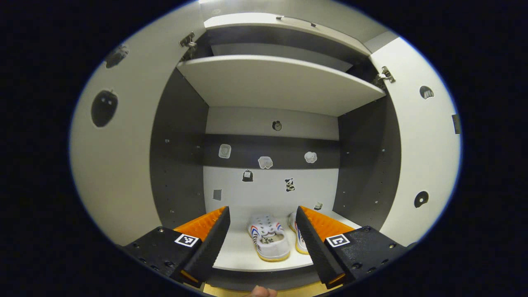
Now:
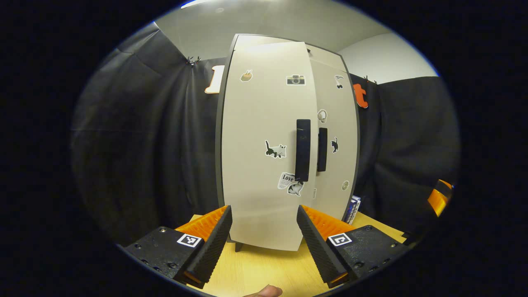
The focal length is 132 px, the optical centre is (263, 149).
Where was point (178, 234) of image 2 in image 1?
on the gripper
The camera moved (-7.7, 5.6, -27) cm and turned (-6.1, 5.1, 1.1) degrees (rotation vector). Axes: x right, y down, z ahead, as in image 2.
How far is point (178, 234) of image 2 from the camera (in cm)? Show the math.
In image 1: it moves with the camera, so can't triangulate
Depth ≈ 6.2 cm
